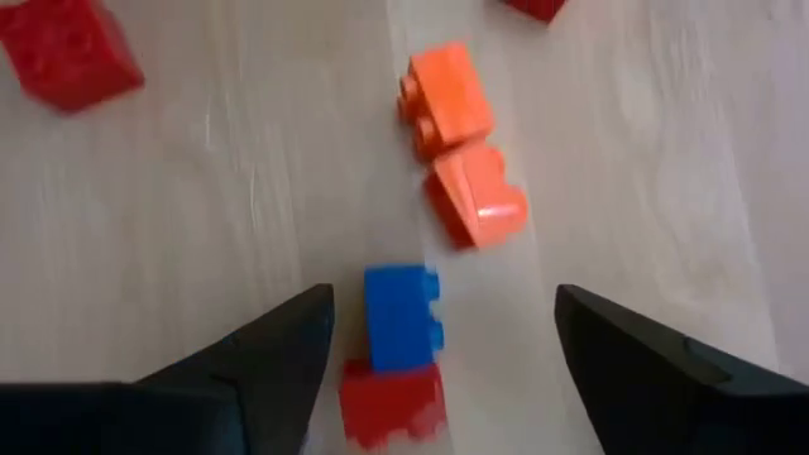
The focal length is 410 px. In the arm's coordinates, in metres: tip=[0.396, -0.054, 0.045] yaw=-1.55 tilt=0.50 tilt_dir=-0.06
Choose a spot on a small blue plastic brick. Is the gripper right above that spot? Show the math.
Small blue plastic brick: at (398, 314)
Going straight down, the gripper lands at: (437, 297)
Gap right in the image: about -0.012 m
Gap up in the image: about -0.006 m
Image right, in the arm's axes = (cos(yaw), sin(yaw)) = (cos(-1.55), sin(-1.55)) = (0.021, -1.000)
Image up, in the arm's axes = (-sin(yaw), cos(yaw)) = (1.000, 0.021)
Move = gap right * image right + gap up * image up = -0.012 * (0.021, -1.000) + (-0.006) * (1.000, 0.021) = (-0.006, 0.012) m
Goal = tip + move = (0.396, -0.054) + (-0.006, 0.012) = (0.390, -0.042) m
Distance to move = sqrt((-0.006)^2 + 0.012^2) = 0.013 m
Lined up (within 0.02 m)? 0.013 < 0.02, so yes
